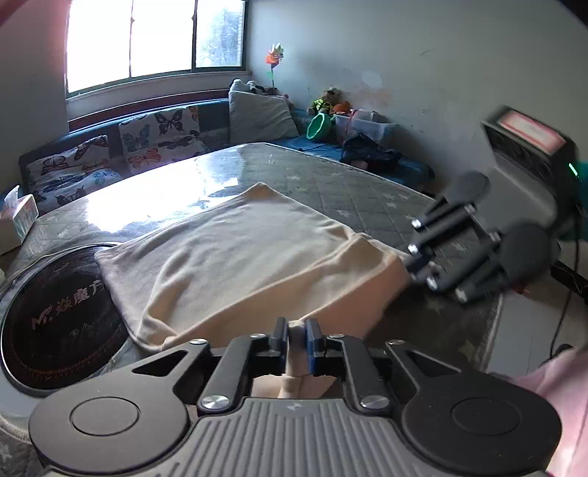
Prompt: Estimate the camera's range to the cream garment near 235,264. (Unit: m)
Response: Around 0.28 m

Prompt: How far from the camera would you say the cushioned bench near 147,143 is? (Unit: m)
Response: Around 1.50 m

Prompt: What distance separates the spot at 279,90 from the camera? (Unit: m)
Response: Around 2.47 m

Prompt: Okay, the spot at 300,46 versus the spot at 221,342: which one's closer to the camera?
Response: The spot at 221,342

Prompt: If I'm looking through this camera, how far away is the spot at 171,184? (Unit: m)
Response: Around 0.47 m

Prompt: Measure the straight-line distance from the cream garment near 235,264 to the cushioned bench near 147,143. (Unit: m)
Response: Around 1.71 m

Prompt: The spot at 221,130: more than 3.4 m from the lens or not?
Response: No

